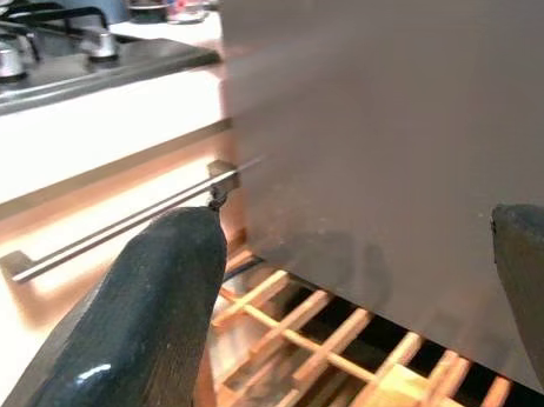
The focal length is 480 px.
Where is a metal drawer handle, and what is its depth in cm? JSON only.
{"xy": [20, 268], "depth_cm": 31.3}
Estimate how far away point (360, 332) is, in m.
0.402
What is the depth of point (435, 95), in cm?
29.7
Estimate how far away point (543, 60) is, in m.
0.249
